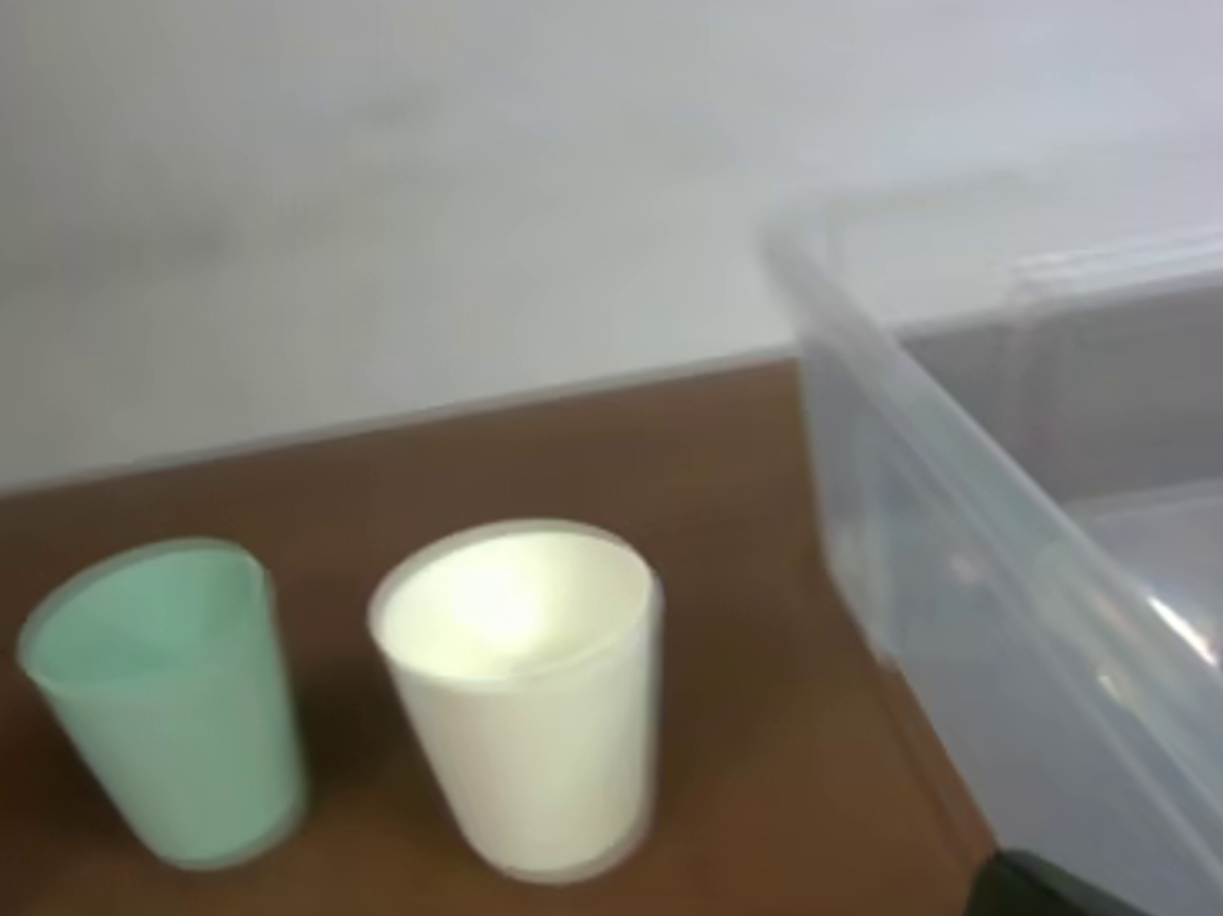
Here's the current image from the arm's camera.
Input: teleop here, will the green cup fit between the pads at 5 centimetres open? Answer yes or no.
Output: No.
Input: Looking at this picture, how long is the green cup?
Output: 10.7 centimetres.
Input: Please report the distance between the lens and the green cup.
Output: 36.9 centimetres.
